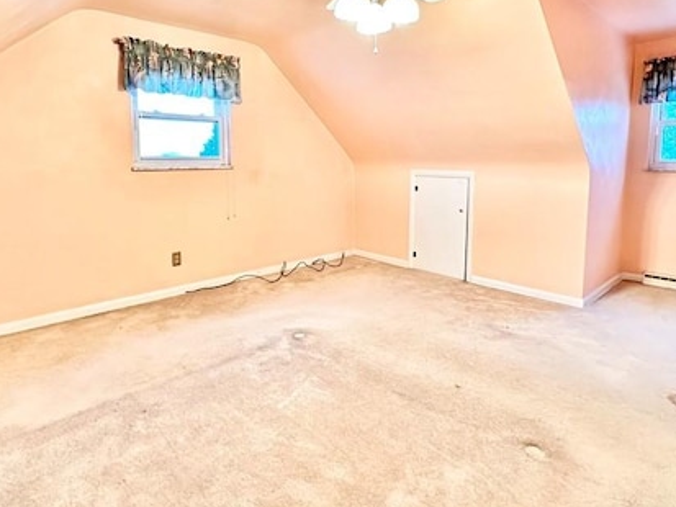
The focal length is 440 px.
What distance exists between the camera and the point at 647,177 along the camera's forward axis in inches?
158

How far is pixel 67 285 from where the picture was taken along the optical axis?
125 inches

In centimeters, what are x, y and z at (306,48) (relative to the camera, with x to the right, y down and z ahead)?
(-27, -179, 359)

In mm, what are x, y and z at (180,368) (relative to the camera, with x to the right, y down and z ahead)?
(-898, 634, 2551)

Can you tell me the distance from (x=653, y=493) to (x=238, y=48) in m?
3.92

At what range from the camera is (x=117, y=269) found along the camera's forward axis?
3.40 meters

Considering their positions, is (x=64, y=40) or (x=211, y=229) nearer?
(x=64, y=40)

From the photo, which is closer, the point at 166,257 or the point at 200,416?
the point at 200,416

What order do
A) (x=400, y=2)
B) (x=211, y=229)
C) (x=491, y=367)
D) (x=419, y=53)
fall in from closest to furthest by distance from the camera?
1. (x=400, y=2)
2. (x=491, y=367)
3. (x=419, y=53)
4. (x=211, y=229)

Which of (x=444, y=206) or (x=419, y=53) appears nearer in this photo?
(x=419, y=53)

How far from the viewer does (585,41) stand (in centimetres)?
293

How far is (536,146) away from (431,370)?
6.77 feet

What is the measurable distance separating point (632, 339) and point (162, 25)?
4.04m

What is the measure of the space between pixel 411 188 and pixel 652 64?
7.59 ft

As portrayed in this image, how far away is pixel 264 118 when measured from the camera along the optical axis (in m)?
4.09

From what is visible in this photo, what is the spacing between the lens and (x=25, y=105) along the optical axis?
2.76m

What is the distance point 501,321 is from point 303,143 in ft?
8.33

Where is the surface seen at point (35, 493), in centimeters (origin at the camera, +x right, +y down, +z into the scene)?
(-109, 84, 164)

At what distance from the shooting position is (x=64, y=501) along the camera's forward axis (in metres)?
1.61

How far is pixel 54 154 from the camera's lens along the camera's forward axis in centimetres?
295

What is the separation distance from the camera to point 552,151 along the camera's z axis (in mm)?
3451

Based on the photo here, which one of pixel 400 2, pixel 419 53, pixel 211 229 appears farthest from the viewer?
pixel 211 229

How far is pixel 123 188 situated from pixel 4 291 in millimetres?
1037
